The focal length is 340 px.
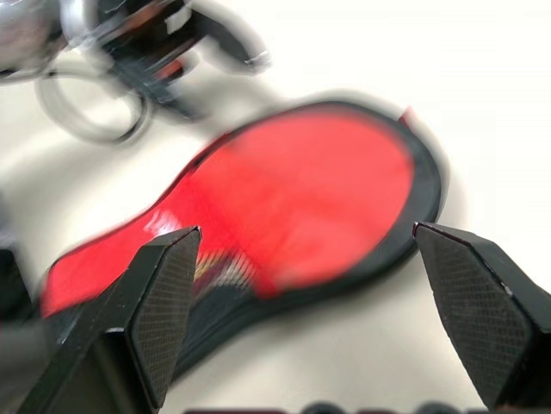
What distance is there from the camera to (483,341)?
0.071 meters

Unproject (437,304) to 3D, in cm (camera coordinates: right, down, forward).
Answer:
(4.5, 2.6, 9.2)

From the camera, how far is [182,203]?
22.9 centimetres

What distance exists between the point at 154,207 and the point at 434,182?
0.179 metres

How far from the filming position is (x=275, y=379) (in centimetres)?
17.3

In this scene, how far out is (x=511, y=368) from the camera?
2.48 inches

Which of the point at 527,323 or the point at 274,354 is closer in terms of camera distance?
the point at 527,323

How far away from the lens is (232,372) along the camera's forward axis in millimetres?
179

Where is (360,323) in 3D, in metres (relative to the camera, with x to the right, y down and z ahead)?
(0.048, 0.062, 0.181)

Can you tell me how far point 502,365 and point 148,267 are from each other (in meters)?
0.074

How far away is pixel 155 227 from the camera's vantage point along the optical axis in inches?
8.79

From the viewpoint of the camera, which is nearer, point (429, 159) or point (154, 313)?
point (154, 313)

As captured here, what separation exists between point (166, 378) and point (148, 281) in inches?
0.95

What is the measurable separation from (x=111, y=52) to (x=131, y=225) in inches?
4.79

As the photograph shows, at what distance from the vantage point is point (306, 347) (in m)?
0.180

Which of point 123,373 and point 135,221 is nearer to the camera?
point 123,373

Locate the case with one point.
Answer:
(318, 199)

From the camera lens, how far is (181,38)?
0.250 meters
